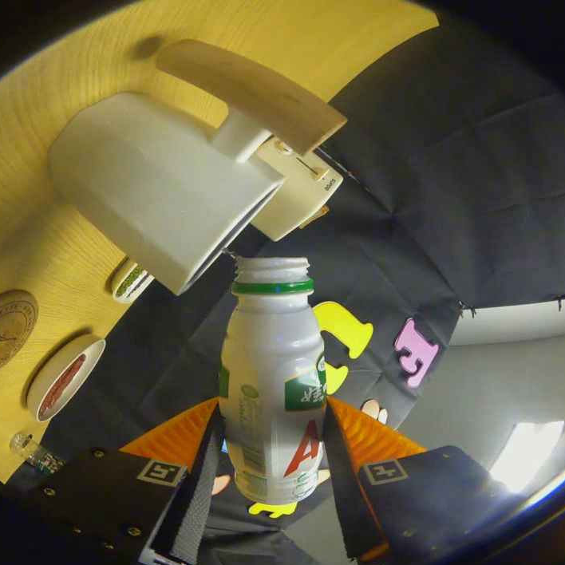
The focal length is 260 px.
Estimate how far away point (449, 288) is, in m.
1.048
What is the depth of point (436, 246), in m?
0.920
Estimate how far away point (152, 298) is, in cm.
63.5
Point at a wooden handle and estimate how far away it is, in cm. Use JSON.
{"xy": [300, 118], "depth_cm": 5.7}
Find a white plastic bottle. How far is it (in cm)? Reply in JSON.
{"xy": [272, 385], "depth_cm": 10.0}
